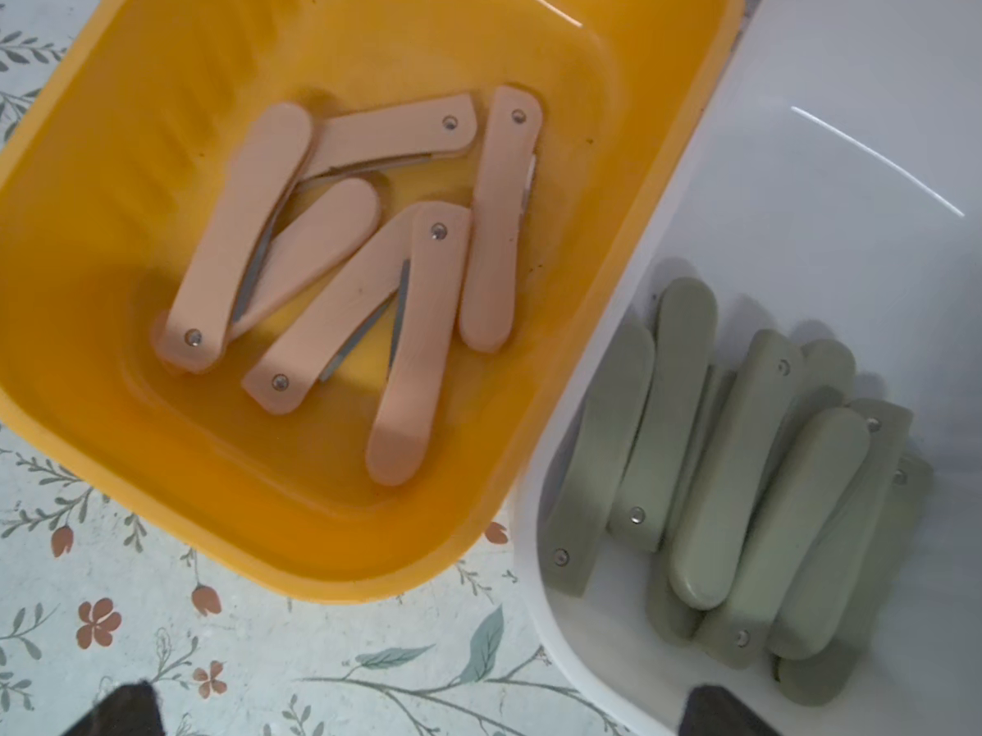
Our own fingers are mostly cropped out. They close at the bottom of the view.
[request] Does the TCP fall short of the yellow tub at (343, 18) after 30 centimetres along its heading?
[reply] no
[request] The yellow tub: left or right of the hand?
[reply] left
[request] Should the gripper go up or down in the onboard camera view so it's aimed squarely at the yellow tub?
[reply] up
